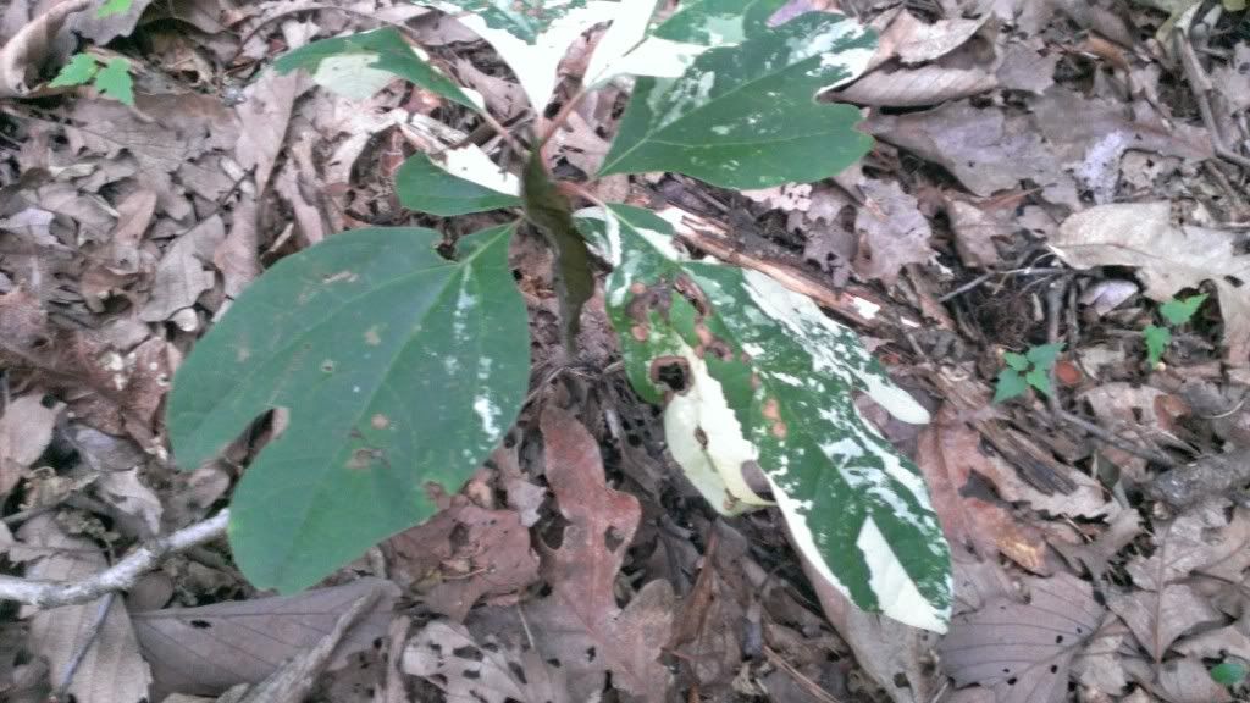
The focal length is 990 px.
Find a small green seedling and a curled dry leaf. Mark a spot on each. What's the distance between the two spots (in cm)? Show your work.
Small green seedling: pixel (99, 77), depth: about 30.3 cm
Curled dry leaf: pixel (252, 635), depth: about 24.2 cm
Gap across the image: about 16.8 cm
Depth gap = 30.3 - 24.2 = 6.1 cm
Straight-line distance = sqrt(gap across the image^2 + depth gap^2) = sqrt(16.8^2 + 6.1^2) = 17.9 cm
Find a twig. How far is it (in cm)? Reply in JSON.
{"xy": [1117, 441], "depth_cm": 32.2}
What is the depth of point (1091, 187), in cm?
36.5
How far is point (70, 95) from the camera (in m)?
0.31
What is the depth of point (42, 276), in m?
0.28
